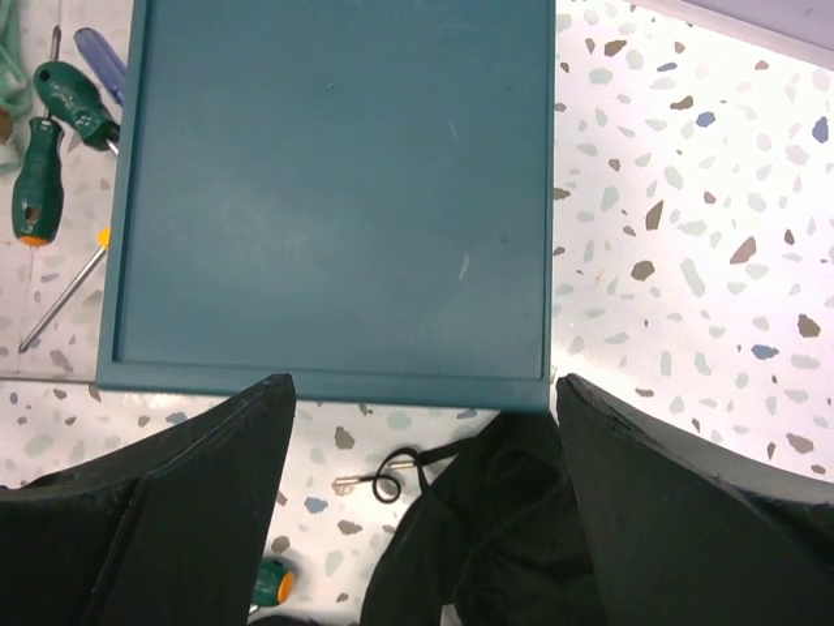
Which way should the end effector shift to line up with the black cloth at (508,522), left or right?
right

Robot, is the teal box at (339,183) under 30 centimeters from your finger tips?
yes

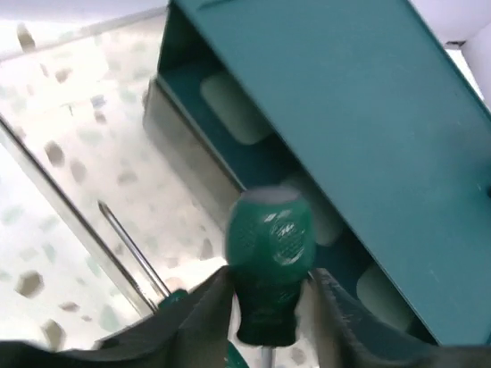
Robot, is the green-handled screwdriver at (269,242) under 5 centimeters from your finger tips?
yes

